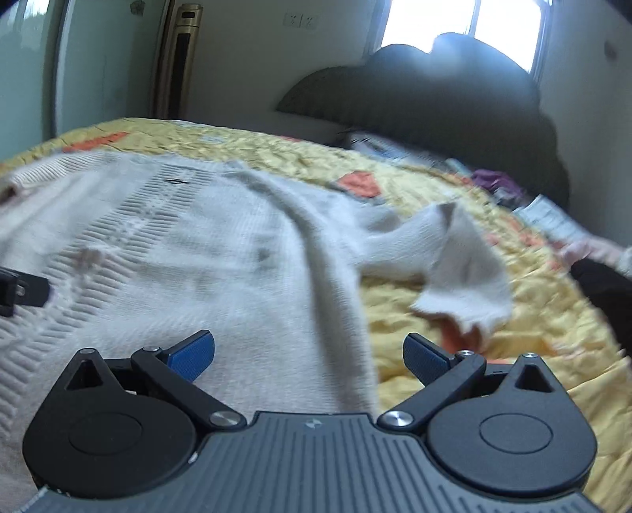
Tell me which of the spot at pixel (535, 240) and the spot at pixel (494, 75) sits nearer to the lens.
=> spot at pixel (535, 240)
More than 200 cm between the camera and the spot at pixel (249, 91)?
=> no
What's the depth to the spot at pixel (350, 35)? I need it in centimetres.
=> 119.2
